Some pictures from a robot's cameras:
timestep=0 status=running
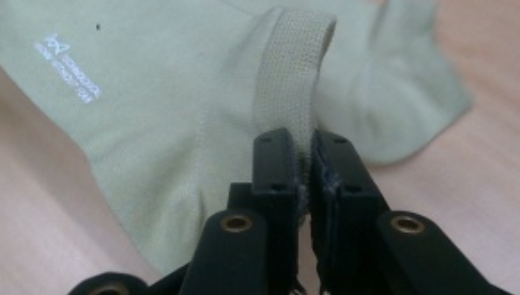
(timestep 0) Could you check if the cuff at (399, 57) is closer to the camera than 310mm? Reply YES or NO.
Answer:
YES
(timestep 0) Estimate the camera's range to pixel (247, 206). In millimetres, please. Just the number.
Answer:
76
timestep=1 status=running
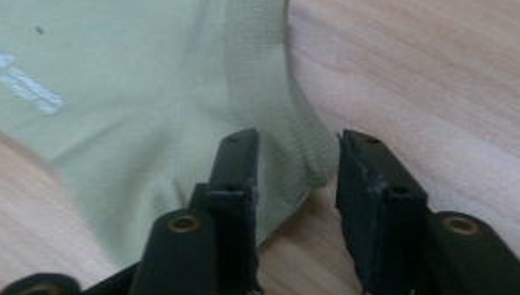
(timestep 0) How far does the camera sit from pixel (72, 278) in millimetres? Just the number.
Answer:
173
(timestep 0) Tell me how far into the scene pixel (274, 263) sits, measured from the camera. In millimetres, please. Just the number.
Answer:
76
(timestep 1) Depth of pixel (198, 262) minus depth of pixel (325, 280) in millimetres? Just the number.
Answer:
-57
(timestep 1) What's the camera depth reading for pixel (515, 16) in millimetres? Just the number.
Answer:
136
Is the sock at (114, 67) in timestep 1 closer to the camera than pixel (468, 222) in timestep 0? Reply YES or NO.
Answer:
YES
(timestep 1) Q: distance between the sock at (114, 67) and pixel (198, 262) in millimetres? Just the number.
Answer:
102
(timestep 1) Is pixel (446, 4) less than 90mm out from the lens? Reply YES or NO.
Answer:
NO
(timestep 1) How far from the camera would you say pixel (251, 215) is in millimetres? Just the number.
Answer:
76
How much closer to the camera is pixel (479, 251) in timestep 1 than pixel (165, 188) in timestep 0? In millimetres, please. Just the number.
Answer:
45
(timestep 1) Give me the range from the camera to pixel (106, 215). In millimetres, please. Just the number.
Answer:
116
